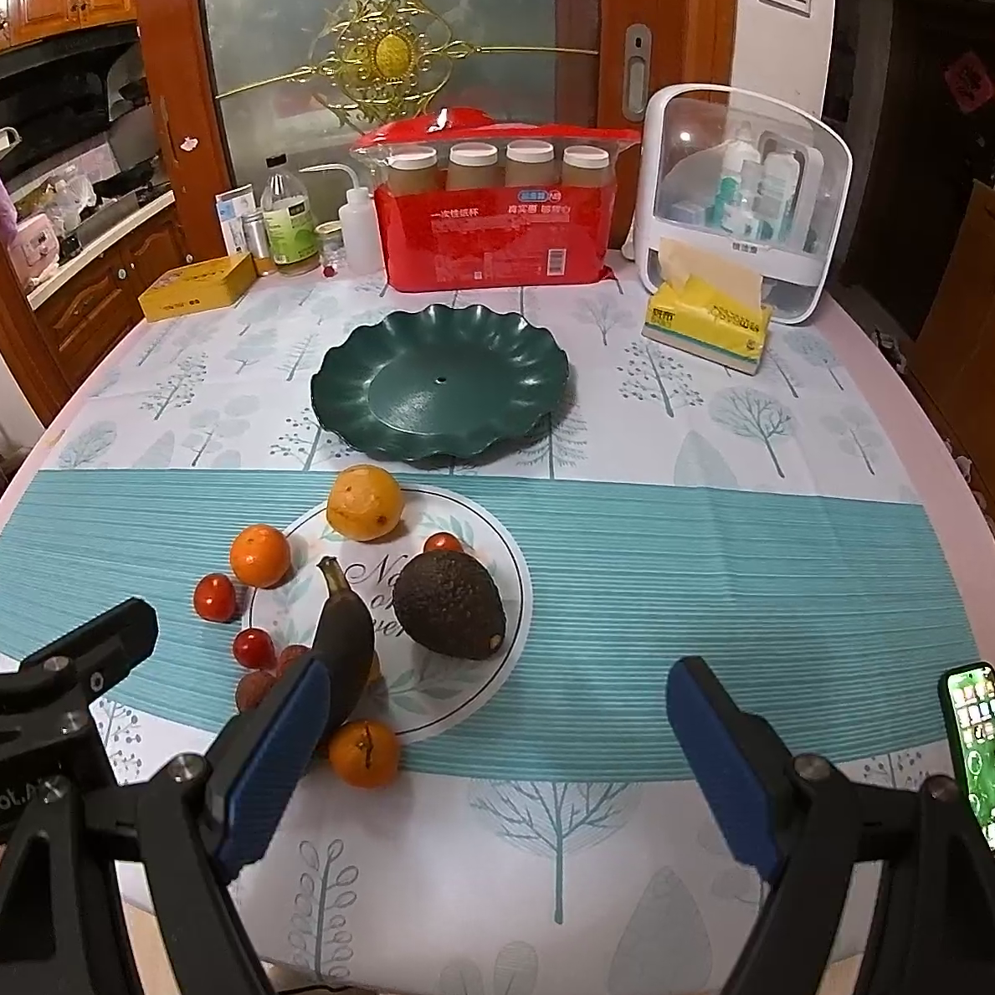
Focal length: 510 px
If the avocado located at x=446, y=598 is tapped gently on its right side as the camera sees it, so it shifts a bit, are the yellow tissue pack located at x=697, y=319 and the avocado closer together or further apart afterwards?
(A) further apart
(B) closer together
-> (A) further apart
Is it untrue that the avocado is not right of the yellow tissue pack?
(A) no
(B) yes
-> (A) no
If the camera moved only as far as the yellow tissue pack is away, would it still fall short of the avocado?
(A) no
(B) yes
-> (A) no
In top-left-origin pixel coordinates, is the y of the yellow tissue pack minus the y of the avocado negative or positive?
(A) negative
(B) positive
-> (A) negative
Towing the avocado and the yellow tissue pack away from the lens together, is the yellow tissue pack the trailing one?
(A) no
(B) yes
-> (A) no
